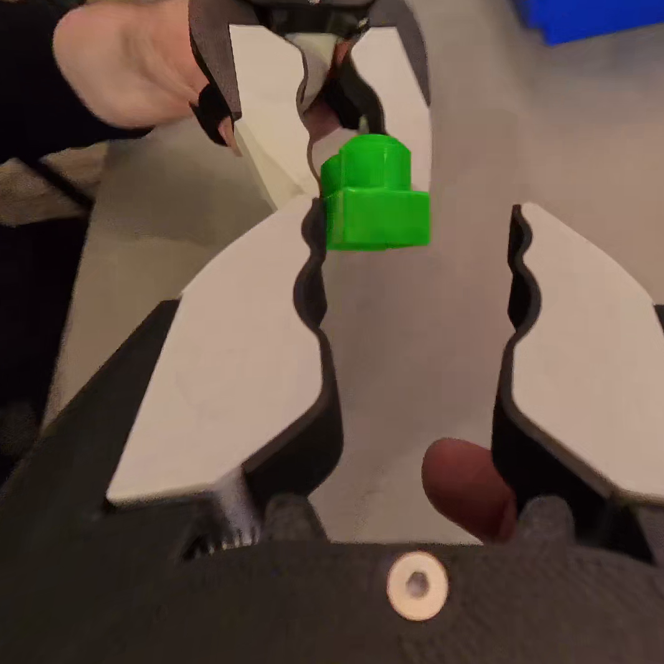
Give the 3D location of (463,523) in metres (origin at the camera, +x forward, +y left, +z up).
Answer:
(0.157, -0.040, -0.054)

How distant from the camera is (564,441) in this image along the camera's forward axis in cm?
6.8

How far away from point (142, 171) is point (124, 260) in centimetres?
7.8

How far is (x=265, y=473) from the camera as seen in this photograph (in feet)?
0.240

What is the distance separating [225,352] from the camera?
8.8 cm

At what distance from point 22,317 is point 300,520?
33.0 centimetres

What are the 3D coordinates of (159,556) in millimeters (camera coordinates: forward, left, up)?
(66, 18, -24)

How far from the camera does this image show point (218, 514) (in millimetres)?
72

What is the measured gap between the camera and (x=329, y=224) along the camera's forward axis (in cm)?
16.7

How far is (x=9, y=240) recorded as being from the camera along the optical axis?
380 millimetres

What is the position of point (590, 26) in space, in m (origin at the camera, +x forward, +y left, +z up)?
(0.316, -0.194, 0.230)

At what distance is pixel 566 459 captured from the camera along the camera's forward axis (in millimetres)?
67

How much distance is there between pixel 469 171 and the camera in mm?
320

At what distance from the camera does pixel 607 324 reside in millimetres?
82

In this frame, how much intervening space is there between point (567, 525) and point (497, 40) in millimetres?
404
